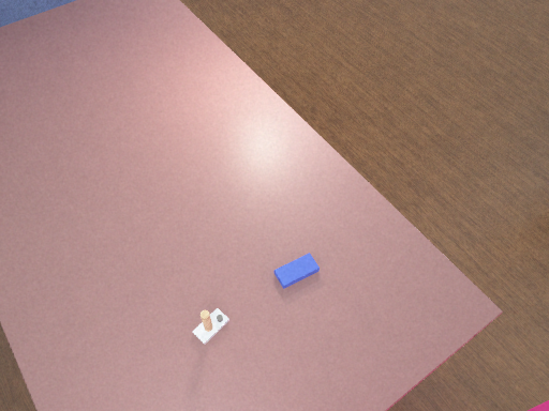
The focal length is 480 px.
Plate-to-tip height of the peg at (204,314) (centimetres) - 7.0cm
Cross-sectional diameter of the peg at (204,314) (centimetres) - 1.7cm
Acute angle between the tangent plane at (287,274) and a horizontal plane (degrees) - 0 deg
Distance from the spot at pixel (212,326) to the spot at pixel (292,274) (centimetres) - 19.9cm
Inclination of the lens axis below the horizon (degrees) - 56 deg
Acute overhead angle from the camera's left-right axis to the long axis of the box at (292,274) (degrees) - 29 deg
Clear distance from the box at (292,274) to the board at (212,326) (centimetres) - 13.3cm
